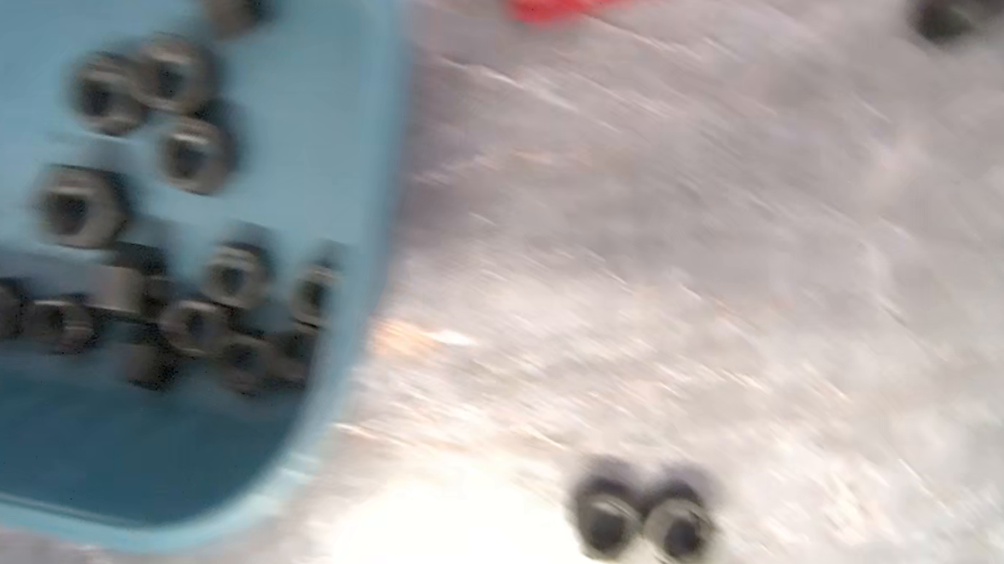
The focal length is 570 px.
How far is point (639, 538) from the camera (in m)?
0.186
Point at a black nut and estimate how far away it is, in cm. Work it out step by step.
Location: (83, 207)
Edge pixels: (78, 247), (88, 168)
Size in pixels = sqrt((88 - 78)**2 + (247 - 168)**2) = 80 px
Real size ~ 2.3 cm
Distance from the camera = focal length * real size / size in pixels = 570 * 2.3 / 80 = 16.4 cm
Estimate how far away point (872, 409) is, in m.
0.181
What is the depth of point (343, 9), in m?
0.175
